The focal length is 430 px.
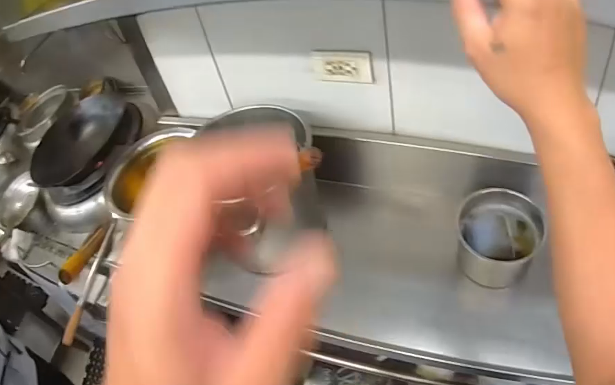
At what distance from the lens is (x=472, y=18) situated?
0.283 meters

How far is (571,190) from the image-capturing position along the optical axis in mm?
263

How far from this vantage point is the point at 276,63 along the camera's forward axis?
2.893 feet

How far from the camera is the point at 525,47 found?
24.7 centimetres

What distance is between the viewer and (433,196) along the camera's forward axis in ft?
4.021

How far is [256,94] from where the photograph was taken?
93.5cm

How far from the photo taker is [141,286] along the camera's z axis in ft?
0.477

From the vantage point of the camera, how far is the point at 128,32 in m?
0.946

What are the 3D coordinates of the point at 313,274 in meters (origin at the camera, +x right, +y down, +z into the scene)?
(0.002, 0.034, 0.174)

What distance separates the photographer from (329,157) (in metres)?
1.373
